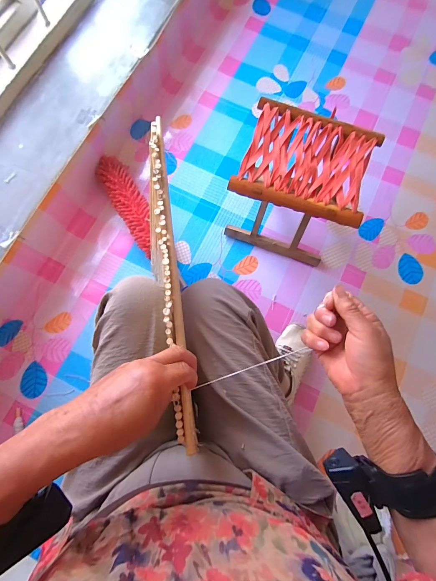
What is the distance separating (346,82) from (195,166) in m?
0.568

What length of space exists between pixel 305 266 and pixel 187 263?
339 mm

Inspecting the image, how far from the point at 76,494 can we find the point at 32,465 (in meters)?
0.190

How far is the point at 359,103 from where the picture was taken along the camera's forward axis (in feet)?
2.941

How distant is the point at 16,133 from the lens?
2.298ft

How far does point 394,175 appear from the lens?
2.756 feet

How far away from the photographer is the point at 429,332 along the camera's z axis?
743 millimetres

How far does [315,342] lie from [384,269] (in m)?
0.613

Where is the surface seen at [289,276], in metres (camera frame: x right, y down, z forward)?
(0.202, -0.039, 0.792)

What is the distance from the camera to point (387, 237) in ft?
2.625

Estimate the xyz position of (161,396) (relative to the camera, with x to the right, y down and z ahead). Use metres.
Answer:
(-0.051, 0.096, 0.251)

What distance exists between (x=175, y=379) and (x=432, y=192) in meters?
0.947

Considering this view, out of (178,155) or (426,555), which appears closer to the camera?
(426,555)

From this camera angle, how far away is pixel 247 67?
3.004ft

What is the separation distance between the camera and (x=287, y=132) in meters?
0.605

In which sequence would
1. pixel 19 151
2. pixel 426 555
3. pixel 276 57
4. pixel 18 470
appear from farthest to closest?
pixel 276 57, pixel 19 151, pixel 426 555, pixel 18 470

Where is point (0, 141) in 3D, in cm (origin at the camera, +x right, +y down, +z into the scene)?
(-54.5, -37.3, 69.8)

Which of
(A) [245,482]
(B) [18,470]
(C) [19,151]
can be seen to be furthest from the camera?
(C) [19,151]

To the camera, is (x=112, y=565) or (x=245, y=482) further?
(x=245, y=482)

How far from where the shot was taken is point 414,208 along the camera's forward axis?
814mm

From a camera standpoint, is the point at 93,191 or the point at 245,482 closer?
the point at 245,482

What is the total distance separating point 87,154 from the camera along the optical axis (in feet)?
2.403

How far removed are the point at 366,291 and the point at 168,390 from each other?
27.79 inches
